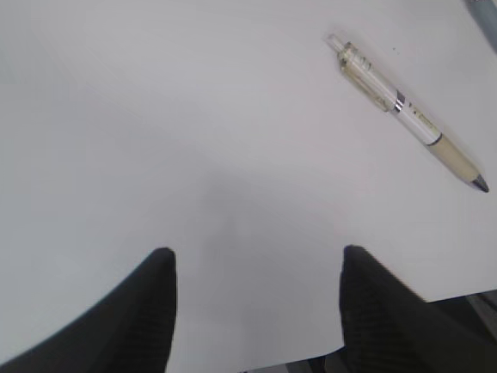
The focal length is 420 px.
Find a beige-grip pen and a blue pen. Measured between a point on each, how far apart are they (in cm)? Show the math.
Beige-grip pen: at (355, 64), depth: about 26.0 cm
Blue pen: at (483, 9), depth: about 26.8 cm
Offset in the image plane: about 9.0 cm
Depth offset = 26.8 - 26.0 = 0.8 cm
Straight-line distance = sqrt(offset in the image plane^2 + depth offset^2) = sqrt(9.0^2 + 0.8^2) = 9.0 cm
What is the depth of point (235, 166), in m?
0.268
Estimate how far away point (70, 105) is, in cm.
24.8
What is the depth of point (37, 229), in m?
0.257
